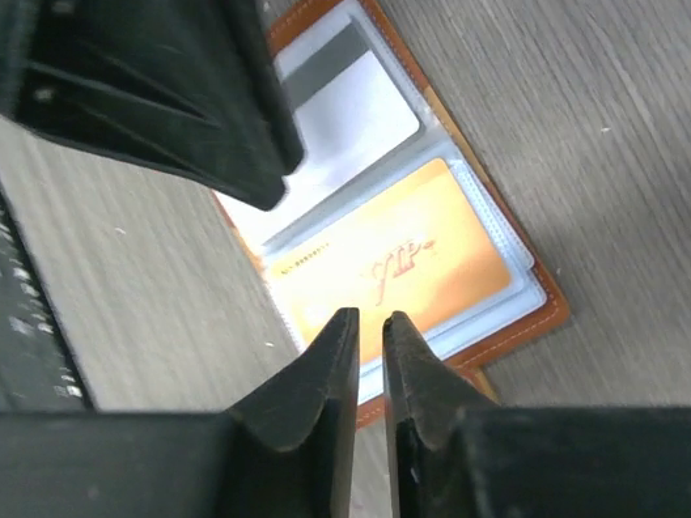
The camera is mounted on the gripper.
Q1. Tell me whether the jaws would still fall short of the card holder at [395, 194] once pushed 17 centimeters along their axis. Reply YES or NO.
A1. NO

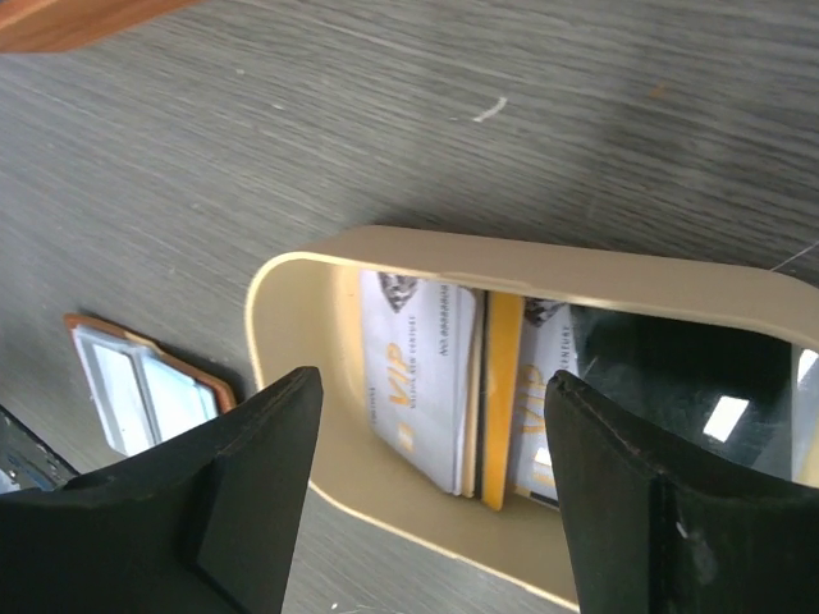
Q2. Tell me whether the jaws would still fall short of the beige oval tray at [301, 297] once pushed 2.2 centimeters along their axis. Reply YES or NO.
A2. YES

